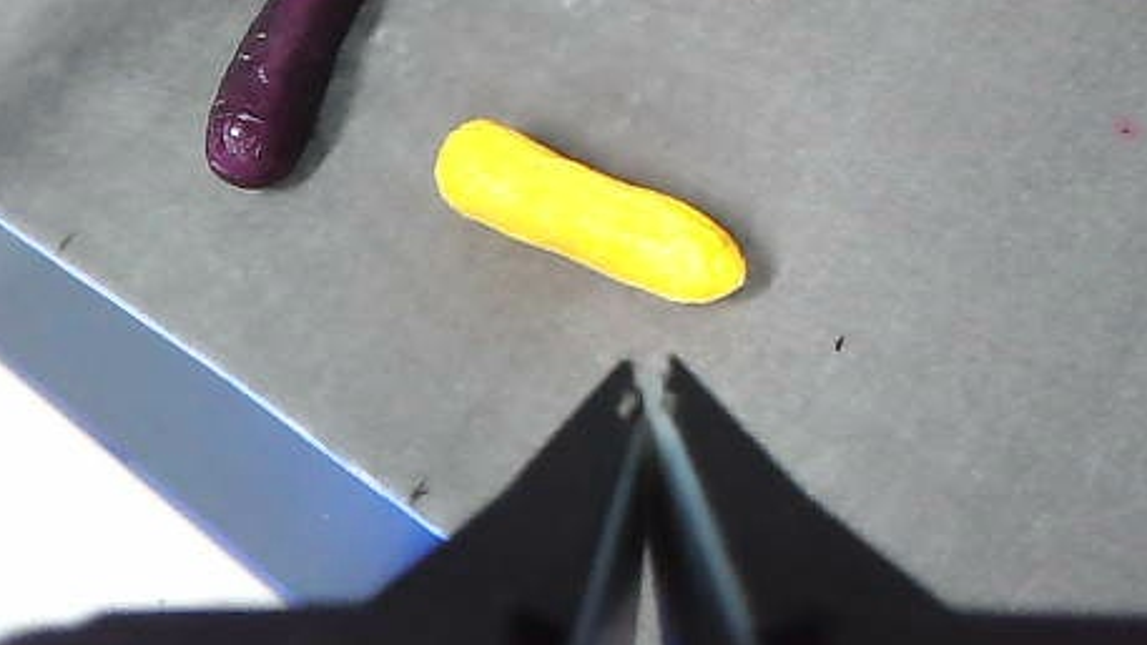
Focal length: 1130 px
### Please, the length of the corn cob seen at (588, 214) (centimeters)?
13.0

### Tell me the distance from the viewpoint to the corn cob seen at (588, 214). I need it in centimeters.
41.2

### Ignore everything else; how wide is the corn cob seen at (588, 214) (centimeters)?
3.5

